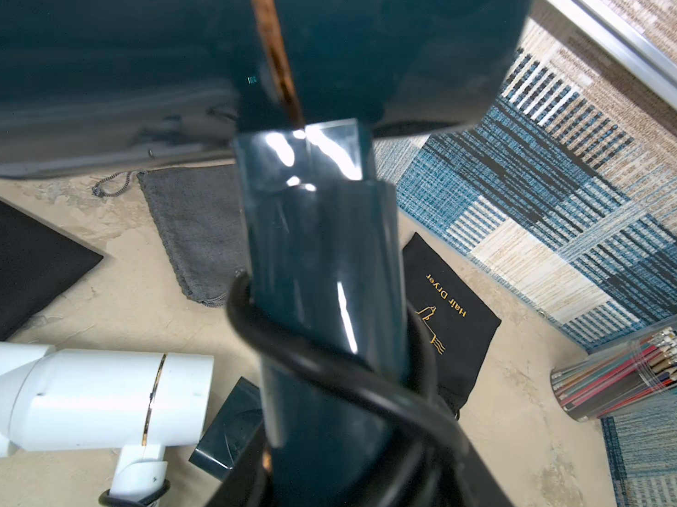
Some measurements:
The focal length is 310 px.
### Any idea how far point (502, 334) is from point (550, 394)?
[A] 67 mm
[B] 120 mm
[B]

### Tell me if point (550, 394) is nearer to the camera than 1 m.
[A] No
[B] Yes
[B]

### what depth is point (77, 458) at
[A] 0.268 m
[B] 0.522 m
[A]

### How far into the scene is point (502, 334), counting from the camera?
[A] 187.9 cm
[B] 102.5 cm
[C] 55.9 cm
[C]

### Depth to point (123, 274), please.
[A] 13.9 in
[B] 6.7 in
[A]

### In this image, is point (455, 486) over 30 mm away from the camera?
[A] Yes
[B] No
[A]

